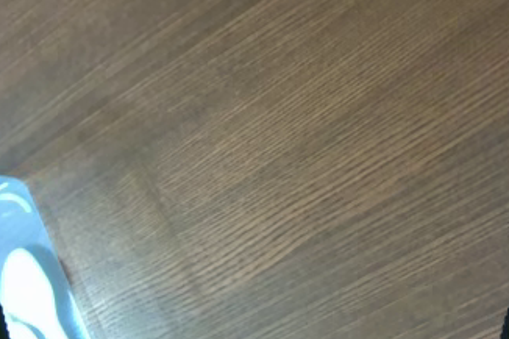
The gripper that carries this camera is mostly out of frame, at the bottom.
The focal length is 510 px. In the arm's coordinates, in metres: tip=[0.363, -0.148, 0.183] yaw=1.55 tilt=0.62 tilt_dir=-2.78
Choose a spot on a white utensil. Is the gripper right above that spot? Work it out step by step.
White utensil: at (27, 299)
Where the gripper would land: (344, 254)
Offset right in the image ≈ -0.203 m
Offset up in the image ≈ -0.034 m
Image right, in the arm's axes = (cos(yaw), sin(yaw)) = (cos(1.55), sin(1.55)) = (0.021, 1.000)
Image up, in the arm's axes = (-sin(yaw), cos(yaw)) = (-1.000, 0.021)
Move = offset right × image right + offset up × image up = -0.203 × (0.021, 1.000) + (-0.034) × (-1.000, 0.021) = (0.030, -0.204) m
Goal = tip + move = (0.363, -0.148) + (0.030, -0.204) = (0.393, -0.352) m
Length of the move = √(0.030² + (-0.204)²) = 0.206 m
Lined up (within 0.02 m)? 0.206 ≥ 0.02, so no
